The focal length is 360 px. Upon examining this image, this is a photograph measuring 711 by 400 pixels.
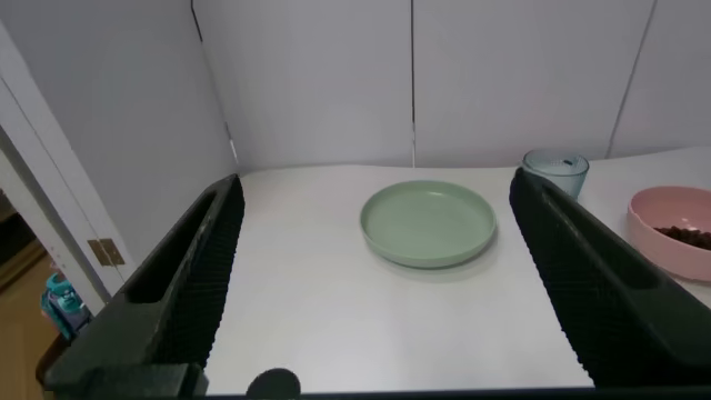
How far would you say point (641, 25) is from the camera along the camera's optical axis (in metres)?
0.615

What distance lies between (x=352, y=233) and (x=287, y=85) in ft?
1.148

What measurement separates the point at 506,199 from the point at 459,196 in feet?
0.275

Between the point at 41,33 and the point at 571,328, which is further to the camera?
the point at 41,33

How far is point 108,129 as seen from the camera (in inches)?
17.49

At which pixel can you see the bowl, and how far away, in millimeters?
[667, 217], 489 millimeters

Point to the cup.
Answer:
(556, 172)

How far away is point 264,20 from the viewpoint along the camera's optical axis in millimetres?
676

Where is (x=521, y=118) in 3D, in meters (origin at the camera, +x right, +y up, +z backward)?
(0.348, 0.162, -0.719)

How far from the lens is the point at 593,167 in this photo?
26.96 inches

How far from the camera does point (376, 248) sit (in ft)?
1.706

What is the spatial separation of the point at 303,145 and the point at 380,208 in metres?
0.269

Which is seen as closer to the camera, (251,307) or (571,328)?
(571,328)

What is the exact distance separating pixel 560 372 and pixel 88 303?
0.610 meters

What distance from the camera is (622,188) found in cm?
61.8

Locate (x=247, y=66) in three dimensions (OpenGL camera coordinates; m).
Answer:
(-0.205, 0.268, -0.723)

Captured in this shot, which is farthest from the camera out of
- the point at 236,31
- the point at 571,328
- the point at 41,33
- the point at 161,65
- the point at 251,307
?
the point at 236,31

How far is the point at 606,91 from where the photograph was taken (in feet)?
2.216

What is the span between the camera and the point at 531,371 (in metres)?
0.364
